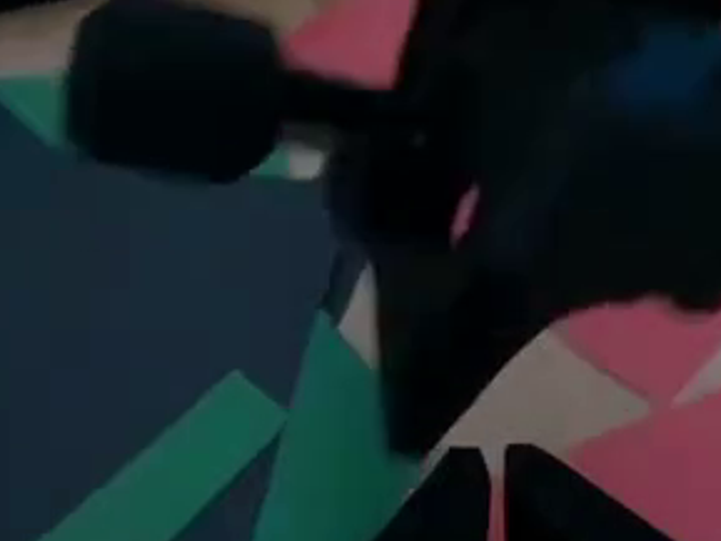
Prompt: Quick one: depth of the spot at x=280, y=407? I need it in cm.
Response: about 34.7 centimetres

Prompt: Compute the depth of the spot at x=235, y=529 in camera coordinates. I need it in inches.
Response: about 12.4 inches

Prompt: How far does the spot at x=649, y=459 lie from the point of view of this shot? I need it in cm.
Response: about 32.0 centimetres

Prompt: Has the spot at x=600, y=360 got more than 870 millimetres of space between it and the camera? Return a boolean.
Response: false

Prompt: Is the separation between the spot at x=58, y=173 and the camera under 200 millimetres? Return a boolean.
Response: false

